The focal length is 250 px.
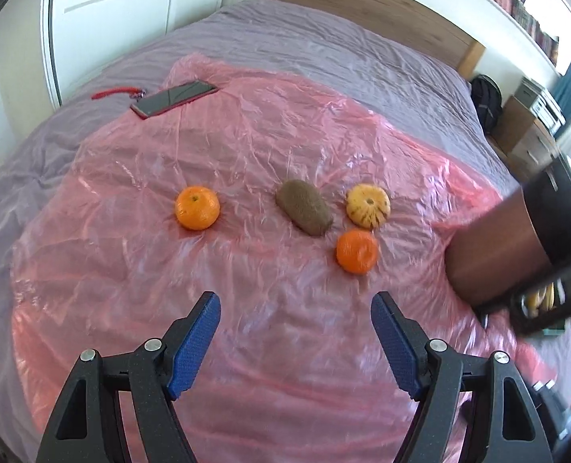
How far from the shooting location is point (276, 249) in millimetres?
234

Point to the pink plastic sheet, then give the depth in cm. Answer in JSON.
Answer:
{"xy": [252, 141], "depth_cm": 29.9}

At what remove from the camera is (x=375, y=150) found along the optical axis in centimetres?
34.8

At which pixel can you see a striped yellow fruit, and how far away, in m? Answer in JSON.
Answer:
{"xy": [368, 205], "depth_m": 0.271}

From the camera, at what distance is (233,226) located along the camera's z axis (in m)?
0.245

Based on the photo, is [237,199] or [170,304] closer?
[170,304]

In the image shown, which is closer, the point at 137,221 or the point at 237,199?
the point at 137,221

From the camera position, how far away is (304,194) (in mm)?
258

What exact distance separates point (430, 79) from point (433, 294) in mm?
1204

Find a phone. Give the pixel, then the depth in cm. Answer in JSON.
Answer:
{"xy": [174, 99], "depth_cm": 35.9}

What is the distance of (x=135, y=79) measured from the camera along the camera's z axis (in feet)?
1.209

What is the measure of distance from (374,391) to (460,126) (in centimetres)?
92.5

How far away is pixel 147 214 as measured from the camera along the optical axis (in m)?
0.223

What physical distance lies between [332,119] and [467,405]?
0.403 metres

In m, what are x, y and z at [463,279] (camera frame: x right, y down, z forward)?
(0.244, 0.067, 0.269)

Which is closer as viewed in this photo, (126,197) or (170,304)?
(170,304)

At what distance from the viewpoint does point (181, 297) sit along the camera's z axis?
190 millimetres

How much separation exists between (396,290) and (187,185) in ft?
0.839

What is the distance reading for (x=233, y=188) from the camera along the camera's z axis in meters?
0.263

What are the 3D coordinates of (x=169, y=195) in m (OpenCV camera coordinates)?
(-0.125, -0.038, 0.242)

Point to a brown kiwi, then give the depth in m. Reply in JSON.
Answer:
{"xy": [303, 207], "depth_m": 0.255}
